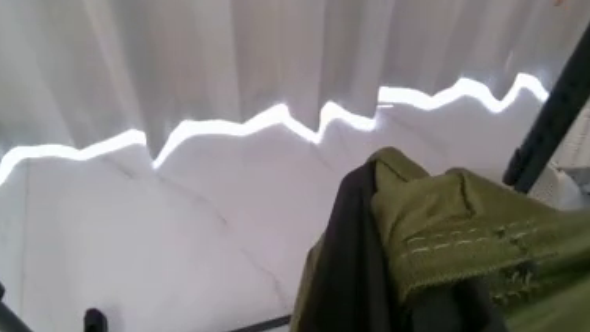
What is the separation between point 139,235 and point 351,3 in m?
0.74

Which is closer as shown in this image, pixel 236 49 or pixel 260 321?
pixel 260 321

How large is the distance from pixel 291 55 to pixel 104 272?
0.67 m

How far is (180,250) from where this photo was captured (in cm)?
120.1

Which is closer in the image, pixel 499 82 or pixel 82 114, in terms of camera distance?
pixel 82 114

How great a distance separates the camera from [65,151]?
1.37 m

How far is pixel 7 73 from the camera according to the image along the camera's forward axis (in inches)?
46.18

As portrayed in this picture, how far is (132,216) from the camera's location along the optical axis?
1261mm

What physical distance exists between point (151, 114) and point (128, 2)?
0.982 ft

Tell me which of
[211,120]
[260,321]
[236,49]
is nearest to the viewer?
[260,321]

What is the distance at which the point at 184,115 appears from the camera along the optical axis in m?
1.40

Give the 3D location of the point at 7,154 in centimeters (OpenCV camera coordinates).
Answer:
(-70.9, -2.6, 132.6)

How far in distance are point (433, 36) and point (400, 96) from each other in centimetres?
22.1

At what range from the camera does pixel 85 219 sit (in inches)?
49.27

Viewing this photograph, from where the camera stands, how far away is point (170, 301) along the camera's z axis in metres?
1.12

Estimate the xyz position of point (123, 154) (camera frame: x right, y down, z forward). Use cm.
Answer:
(-44.6, -2.7, 139.0)

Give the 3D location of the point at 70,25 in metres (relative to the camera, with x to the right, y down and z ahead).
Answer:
(-0.465, -0.291, 1.118)

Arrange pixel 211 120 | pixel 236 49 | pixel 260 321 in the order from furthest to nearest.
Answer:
pixel 211 120
pixel 236 49
pixel 260 321

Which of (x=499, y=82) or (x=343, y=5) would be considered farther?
(x=499, y=82)

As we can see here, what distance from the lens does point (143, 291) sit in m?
1.13

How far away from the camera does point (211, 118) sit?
1432 millimetres

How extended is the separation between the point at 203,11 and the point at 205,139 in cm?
38.6

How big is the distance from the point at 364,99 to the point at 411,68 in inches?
6.65
